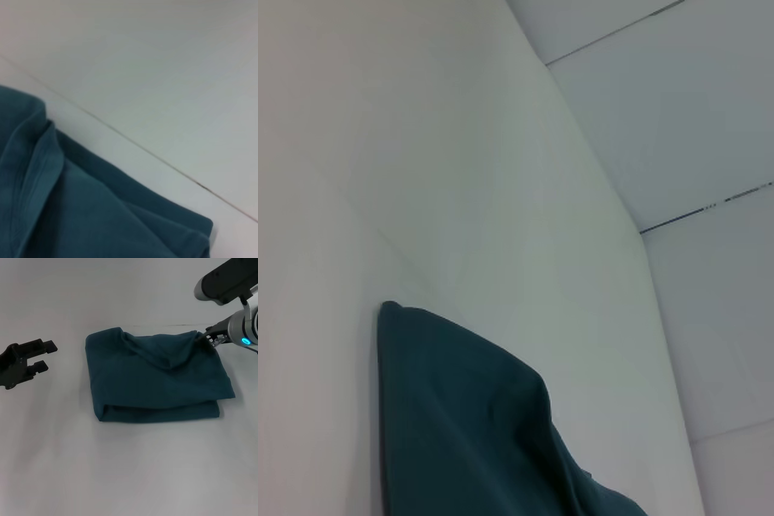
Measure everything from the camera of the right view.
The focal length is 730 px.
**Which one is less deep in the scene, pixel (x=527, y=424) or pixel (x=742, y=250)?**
Depth-wise, of pixel (x=527, y=424) and pixel (x=742, y=250), the nearer is pixel (x=527, y=424).

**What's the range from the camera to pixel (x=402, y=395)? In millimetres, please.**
Seen from the camera, pixel (x=402, y=395) lies at a depth of 347 millimetres.

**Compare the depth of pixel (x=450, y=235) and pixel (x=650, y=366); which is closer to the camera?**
Depth-wise, of pixel (x=450, y=235) and pixel (x=650, y=366), the nearer is pixel (x=450, y=235).

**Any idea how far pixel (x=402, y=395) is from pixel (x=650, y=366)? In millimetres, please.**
As the crow flies, pixel (x=402, y=395) to pixel (x=650, y=366) is 620 millimetres.

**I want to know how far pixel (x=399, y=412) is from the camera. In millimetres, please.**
Pixel (x=399, y=412) has a depth from the camera of 342 millimetres.

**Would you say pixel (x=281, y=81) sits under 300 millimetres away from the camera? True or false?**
False

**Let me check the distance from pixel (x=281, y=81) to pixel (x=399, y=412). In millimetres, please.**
Pixel (x=281, y=81) and pixel (x=399, y=412) sit about 169 millimetres from each other.

